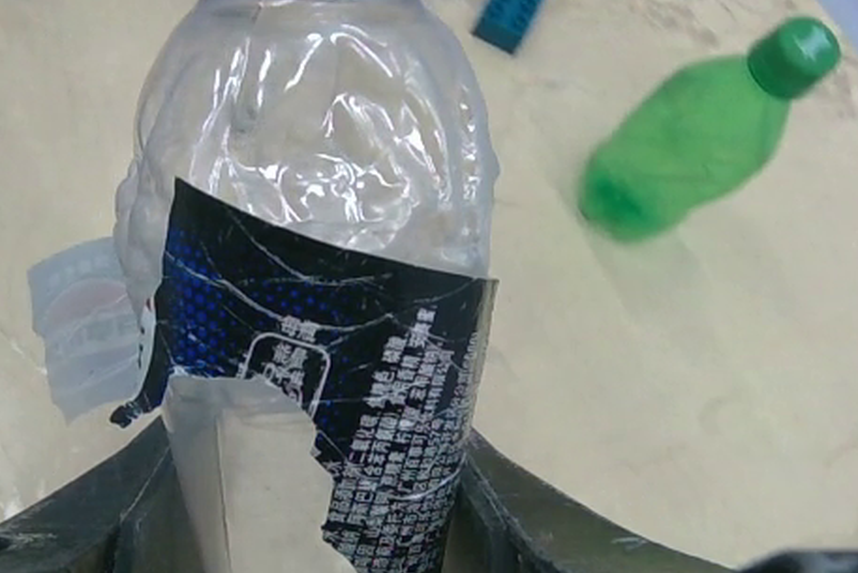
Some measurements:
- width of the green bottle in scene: 6.2 cm
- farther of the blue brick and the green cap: the blue brick
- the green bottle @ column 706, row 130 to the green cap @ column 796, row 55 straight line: 5.1 cm
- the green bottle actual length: 15.6 cm
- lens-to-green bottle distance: 34.8 cm
